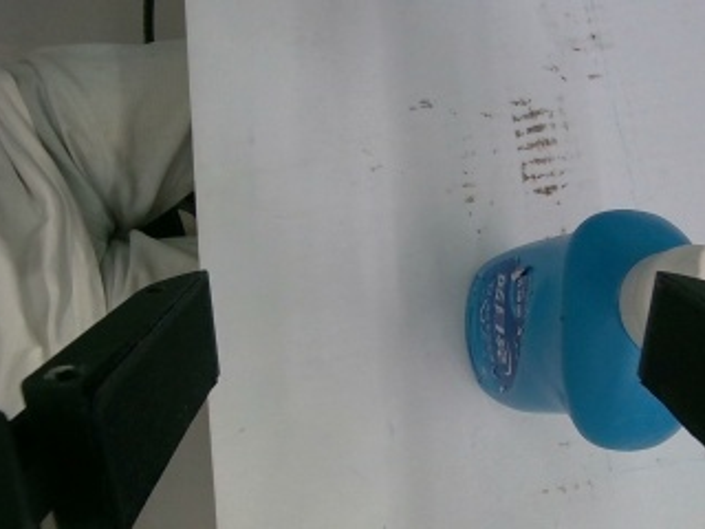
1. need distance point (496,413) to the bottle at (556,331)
15.9 centimeters
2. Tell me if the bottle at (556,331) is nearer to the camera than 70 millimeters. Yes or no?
No
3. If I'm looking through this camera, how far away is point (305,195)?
32.4 centimeters
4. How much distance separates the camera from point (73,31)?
105.7 centimeters
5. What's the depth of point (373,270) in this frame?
31.6 centimeters
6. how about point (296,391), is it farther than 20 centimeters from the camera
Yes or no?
Yes
